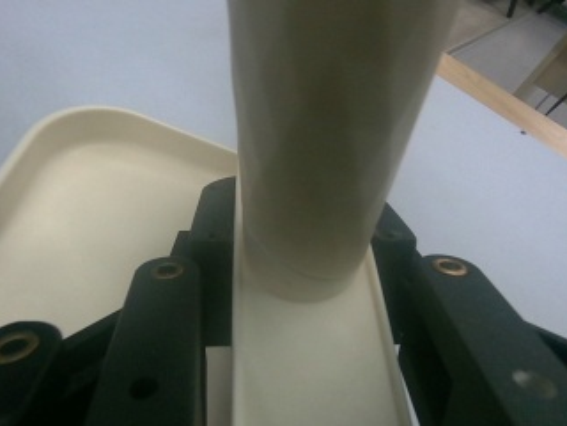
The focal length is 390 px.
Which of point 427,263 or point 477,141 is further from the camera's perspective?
point 477,141

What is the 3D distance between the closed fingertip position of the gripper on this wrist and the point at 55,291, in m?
0.088

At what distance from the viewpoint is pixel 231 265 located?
0.267 feet

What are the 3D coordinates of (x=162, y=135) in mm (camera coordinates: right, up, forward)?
(-55, 35, 171)

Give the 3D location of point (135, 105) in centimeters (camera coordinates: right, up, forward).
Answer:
(-8.0, 5.8, 20.3)

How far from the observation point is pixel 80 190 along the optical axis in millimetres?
156

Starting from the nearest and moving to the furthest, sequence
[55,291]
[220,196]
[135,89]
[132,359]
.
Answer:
[132,359] → [220,196] → [55,291] → [135,89]

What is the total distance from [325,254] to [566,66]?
4.832 feet

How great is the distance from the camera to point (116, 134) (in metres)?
0.166

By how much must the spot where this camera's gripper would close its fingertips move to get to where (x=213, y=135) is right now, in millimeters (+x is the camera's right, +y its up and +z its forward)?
(-39, 48, 94)

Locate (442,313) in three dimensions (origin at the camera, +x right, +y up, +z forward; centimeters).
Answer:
(2.6, -1.7, 6.5)

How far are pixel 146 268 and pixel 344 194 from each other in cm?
4.1

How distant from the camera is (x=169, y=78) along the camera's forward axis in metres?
0.226

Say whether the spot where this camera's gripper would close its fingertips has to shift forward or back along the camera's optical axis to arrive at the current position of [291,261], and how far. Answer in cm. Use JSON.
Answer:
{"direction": "back", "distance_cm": 4.0}

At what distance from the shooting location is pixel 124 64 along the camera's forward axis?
0.222m

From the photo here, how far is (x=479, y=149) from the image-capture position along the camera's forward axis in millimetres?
272

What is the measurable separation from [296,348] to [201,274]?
0.074 feet

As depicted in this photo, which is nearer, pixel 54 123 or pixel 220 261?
pixel 220 261

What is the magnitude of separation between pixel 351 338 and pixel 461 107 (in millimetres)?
282

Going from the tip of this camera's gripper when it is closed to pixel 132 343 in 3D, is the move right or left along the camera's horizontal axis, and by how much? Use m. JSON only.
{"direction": "left", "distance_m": 0.024}

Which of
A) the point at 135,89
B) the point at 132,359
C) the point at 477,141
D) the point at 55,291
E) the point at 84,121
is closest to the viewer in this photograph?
the point at 132,359

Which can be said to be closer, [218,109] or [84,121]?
[84,121]

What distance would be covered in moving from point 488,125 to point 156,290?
30.1 cm

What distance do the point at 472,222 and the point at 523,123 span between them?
0.647ft

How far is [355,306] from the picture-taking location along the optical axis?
3.05 inches

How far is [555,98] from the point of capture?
1.244m

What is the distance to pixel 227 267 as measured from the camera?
0.081 metres
